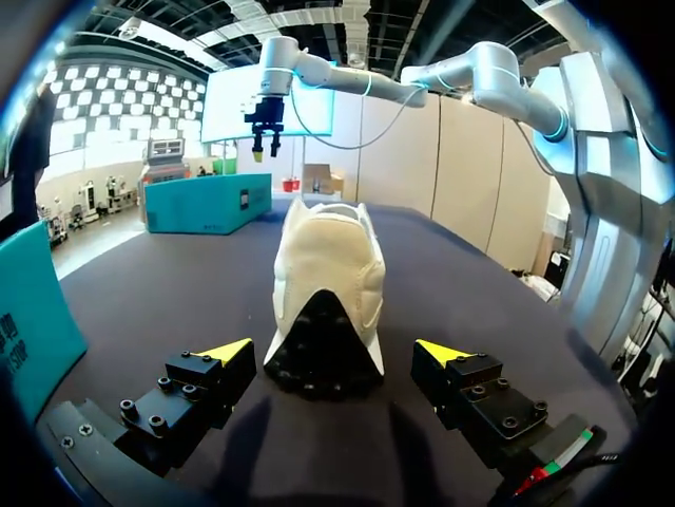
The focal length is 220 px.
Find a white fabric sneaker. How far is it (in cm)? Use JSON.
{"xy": [329, 247], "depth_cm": 11.9}
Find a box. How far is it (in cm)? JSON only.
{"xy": [209, 205], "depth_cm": 45.8}
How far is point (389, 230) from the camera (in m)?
0.611
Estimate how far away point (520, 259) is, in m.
2.114
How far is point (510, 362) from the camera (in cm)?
15.6
